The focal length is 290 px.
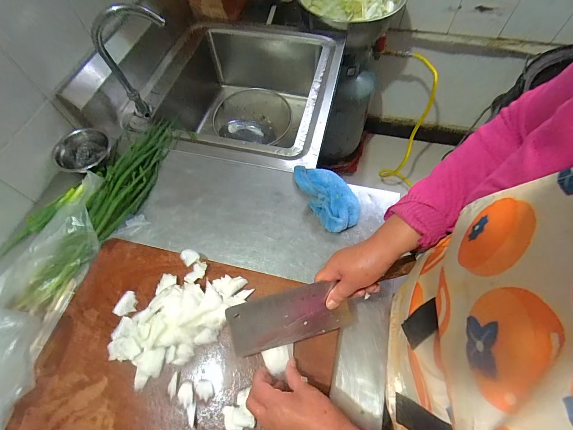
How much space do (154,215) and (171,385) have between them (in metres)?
0.33

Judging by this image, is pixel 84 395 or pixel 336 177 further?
pixel 336 177

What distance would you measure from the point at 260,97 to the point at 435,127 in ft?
3.73

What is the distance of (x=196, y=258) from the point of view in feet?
1.78

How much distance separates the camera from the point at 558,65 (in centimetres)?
101.2

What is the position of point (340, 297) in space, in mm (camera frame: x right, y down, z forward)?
(84, 127, 440)

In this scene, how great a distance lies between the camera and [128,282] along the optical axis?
0.52 m

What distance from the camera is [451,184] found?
0.37 meters

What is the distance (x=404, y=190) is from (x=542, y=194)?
1.43 metres

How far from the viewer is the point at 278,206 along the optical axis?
0.65 metres

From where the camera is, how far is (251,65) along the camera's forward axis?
1.08 metres

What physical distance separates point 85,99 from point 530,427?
1.03 meters

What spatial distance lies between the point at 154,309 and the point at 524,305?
1.612ft

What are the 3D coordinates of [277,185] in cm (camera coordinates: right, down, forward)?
(-2.2, -6.8, 67.3)

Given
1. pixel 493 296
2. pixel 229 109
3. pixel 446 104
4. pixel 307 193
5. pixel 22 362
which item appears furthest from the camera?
pixel 446 104

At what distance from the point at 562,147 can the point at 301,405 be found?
1.248 ft

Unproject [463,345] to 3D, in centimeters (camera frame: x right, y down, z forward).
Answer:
(13.7, 10.1, 22.1)

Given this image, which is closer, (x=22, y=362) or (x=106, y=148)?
(x=22, y=362)

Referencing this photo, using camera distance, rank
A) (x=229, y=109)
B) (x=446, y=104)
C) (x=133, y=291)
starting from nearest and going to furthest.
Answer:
(x=133, y=291), (x=229, y=109), (x=446, y=104)

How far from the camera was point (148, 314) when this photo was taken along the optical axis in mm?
481

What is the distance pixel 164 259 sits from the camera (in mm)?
541

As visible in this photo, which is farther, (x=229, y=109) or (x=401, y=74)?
(x=401, y=74)

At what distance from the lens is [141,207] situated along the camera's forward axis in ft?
2.05
